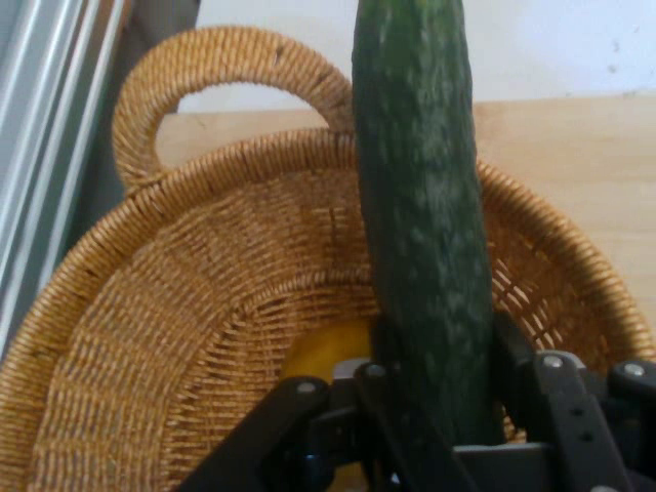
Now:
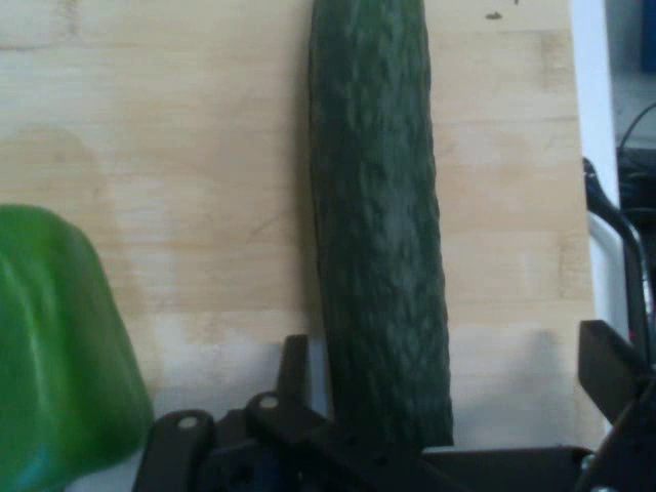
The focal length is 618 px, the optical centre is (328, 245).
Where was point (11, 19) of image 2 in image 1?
out of view
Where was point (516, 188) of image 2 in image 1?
out of view
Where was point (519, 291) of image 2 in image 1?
out of view
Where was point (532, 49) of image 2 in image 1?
out of view
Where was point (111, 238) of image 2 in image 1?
out of view
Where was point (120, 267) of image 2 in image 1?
out of view
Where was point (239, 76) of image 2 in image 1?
out of view
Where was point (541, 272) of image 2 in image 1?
out of view
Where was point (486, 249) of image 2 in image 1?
out of view
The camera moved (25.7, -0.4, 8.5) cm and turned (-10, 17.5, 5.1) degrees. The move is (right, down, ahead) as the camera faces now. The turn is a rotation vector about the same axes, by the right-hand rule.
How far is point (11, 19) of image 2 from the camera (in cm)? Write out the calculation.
Match in image 1: out of view, so can't triangulate
Depth ≈ 22.0 cm
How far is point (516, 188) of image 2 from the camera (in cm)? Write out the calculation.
Match in image 1: out of view, so can't triangulate
Depth ≈ 21.6 cm
